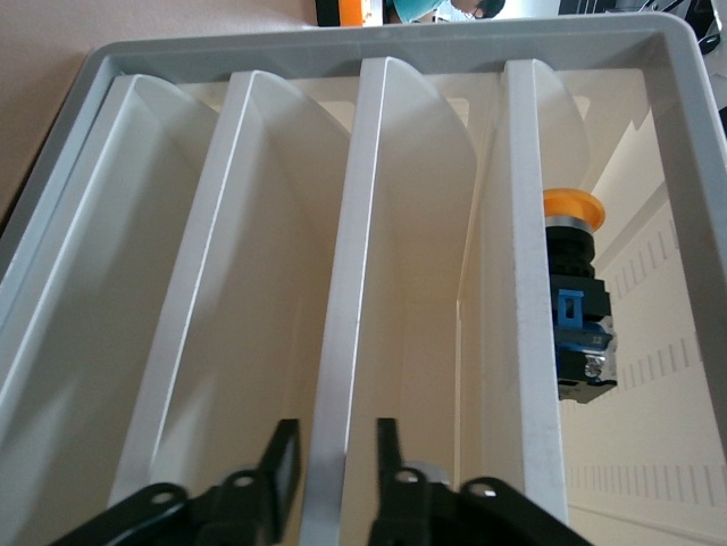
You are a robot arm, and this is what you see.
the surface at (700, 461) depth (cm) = 15.0
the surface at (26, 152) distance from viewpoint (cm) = 19.5
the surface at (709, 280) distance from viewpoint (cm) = 15.0
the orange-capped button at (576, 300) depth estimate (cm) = 15.6
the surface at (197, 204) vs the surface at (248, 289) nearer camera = surface at (197, 204)
